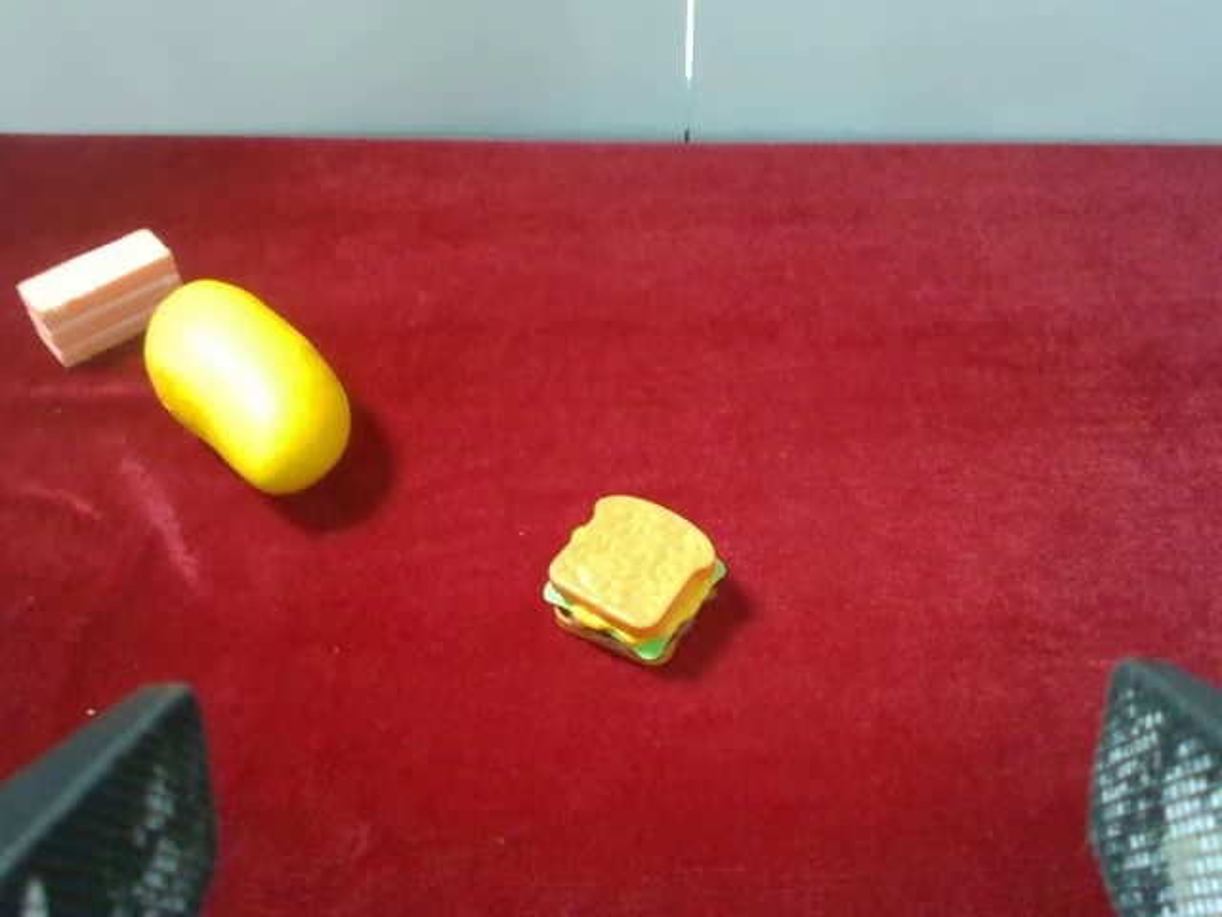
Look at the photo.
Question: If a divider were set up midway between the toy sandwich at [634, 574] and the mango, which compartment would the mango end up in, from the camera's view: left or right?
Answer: left

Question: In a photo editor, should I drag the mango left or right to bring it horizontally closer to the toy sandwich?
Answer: right

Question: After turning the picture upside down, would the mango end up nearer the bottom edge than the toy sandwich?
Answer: yes

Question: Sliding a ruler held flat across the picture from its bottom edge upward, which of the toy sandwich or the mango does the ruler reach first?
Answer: the toy sandwich

